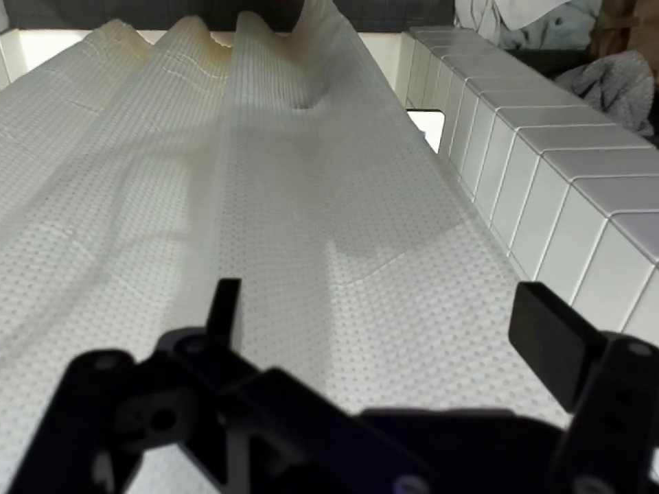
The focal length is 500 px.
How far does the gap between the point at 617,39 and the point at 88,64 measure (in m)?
1.083

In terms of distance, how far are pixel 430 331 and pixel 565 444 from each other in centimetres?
27.2

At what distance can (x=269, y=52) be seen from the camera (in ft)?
3.071

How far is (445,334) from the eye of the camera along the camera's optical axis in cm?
34.3

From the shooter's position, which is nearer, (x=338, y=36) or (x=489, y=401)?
(x=489, y=401)

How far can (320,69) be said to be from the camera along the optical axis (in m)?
0.851

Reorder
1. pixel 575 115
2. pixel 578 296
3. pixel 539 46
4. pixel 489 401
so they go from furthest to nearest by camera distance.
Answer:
pixel 539 46
pixel 575 115
pixel 578 296
pixel 489 401

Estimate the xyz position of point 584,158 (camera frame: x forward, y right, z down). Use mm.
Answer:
(594, 286, -100)

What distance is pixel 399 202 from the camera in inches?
18.18

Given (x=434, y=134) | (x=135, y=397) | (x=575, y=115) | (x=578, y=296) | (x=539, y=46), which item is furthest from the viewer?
(x=539, y=46)

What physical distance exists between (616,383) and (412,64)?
1091 mm

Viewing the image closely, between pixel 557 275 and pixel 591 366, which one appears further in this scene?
pixel 557 275

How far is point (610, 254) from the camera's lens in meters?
0.502

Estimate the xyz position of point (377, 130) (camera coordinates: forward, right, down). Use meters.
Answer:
(0.568, 0.053, -0.131)

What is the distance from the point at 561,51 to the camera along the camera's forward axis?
1.202 meters

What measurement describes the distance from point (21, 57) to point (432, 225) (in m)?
1.184

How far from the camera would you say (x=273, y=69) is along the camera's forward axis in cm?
85.5

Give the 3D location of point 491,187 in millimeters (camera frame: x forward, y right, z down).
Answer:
(733, 226, -84)

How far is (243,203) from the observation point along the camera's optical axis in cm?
45.7

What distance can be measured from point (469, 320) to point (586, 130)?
0.437 metres

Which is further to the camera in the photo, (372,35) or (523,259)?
(372,35)

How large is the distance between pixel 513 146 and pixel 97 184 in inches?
19.78

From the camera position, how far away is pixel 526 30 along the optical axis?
1.176 metres
